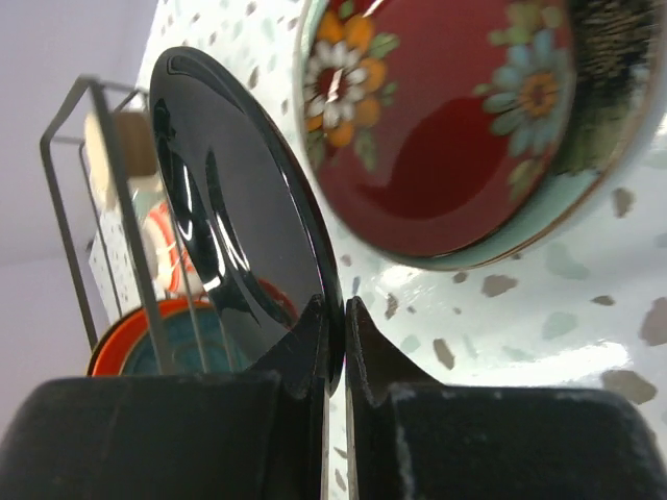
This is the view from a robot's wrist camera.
the surface at (324, 347) or the surface at (615, 281) nearer camera ... surface at (324, 347)
the surface at (63, 340) camera distance (centimetres) ... 86
farther item, the surface at (297, 331) vs the surface at (524, 131) ... surface at (524, 131)
range to the surface at (388, 370) (centimetres) ... 8
estimated depth of the surface at (433, 240) (centimetres) ... 21
direct distance the surface at (524, 131)–the surface at (615, 281) (centimetres) ... 8
estimated 3D distance, the surface at (388, 370) to the surface at (297, 331) (centimetres) ... 3
